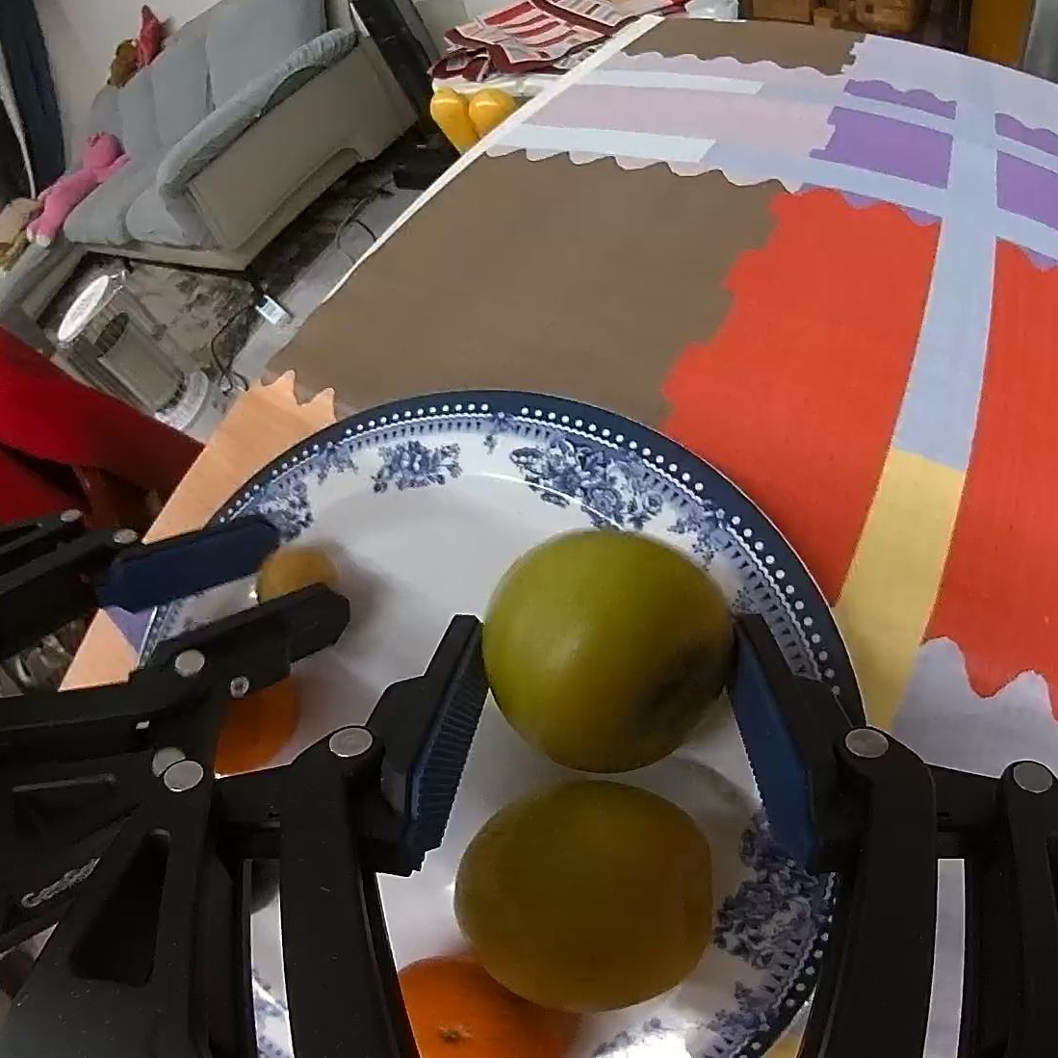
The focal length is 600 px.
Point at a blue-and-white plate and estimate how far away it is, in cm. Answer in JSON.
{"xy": [424, 495], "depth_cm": 16.9}
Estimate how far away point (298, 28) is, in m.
1.29
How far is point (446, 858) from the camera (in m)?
0.12
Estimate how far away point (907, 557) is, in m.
0.14
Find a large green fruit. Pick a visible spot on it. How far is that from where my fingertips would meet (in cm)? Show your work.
Where the fingertips would meet: pixel (612, 634), depth ≈ 12.9 cm
Large green fruit: pixel (606, 633), depth ≈ 9.7 cm
Ahead = object depth - fingertip depth = 9.7 - 12.9 = -3.2 cm
Right of the fingertips ≈ -0.1 cm
Down from the fingertips ≈ -0.9 cm
Total distance = √(ahead² + right² + down²) = √((-3.2)² + (-0.1)² + (-0.9)²) = 3.3 cm
